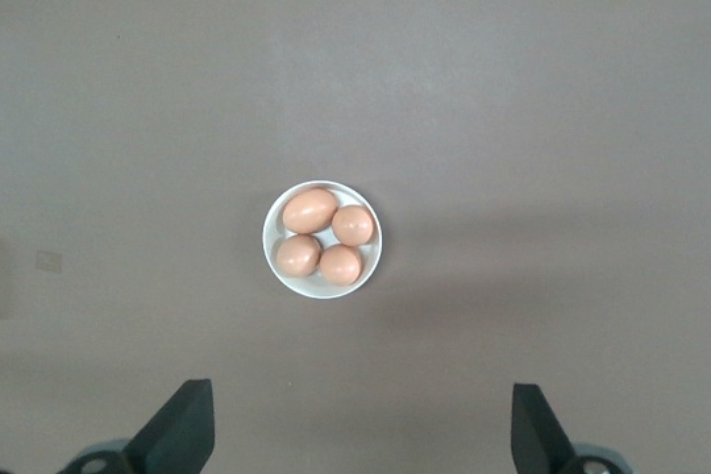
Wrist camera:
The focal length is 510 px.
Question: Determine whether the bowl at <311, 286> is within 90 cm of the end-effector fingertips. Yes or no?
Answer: yes

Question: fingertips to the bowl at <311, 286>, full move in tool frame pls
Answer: left 7.7 cm, down 5.9 cm, forward 35.2 cm

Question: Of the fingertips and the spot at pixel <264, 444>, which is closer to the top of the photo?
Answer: the fingertips

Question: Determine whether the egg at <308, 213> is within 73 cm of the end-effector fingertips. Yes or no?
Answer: yes

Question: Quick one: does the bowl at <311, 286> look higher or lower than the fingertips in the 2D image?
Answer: higher

